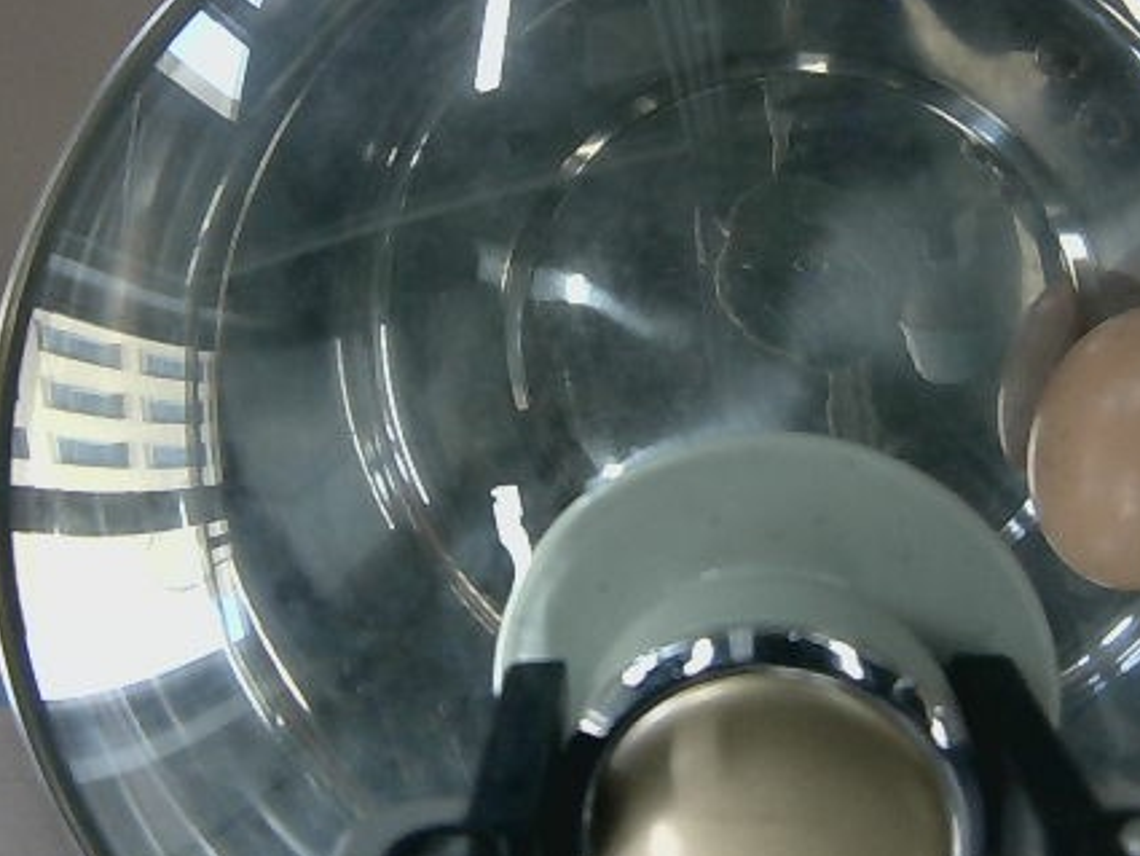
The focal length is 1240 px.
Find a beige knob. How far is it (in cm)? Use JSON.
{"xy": [768, 792], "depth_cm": 13.2}
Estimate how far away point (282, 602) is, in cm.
23.7
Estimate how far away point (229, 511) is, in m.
0.227
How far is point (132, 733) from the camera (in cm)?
21.1
